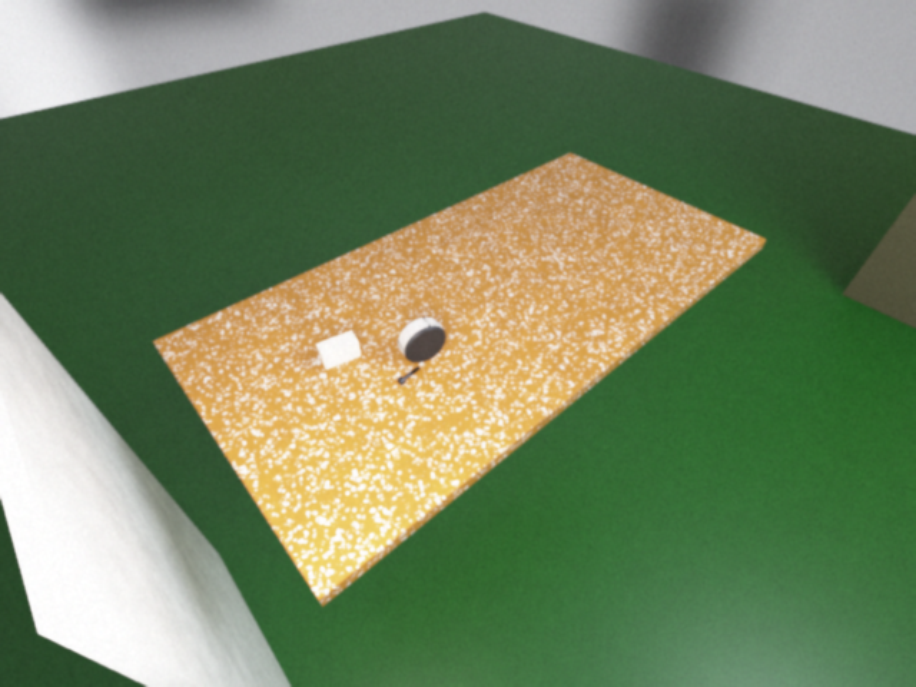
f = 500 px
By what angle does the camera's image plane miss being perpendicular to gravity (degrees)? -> 44°
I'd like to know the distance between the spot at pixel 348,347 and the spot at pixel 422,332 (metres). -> 0.145 meters
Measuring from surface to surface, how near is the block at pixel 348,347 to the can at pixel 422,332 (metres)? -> 0.075 meters
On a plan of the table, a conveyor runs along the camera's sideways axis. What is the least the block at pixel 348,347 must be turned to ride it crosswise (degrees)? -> 58°
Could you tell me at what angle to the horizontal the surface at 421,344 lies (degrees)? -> 89°
